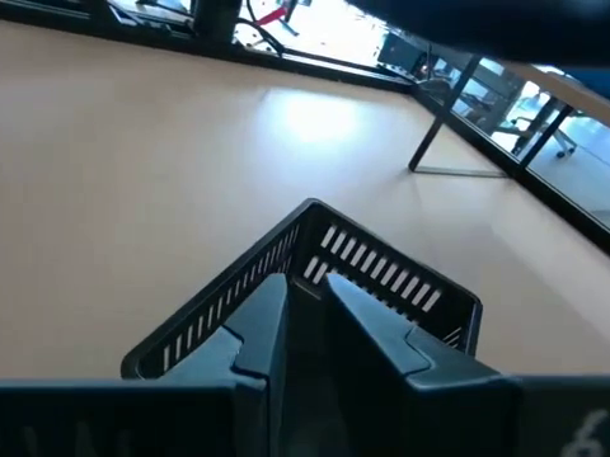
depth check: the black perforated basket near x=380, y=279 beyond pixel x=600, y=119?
No.
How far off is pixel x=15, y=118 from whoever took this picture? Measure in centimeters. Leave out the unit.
28.6
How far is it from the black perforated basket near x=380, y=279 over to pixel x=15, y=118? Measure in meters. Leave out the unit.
0.280
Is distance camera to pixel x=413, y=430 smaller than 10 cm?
Yes.
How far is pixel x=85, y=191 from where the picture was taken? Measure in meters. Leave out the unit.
0.257
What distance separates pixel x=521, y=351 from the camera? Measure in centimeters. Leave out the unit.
29.6
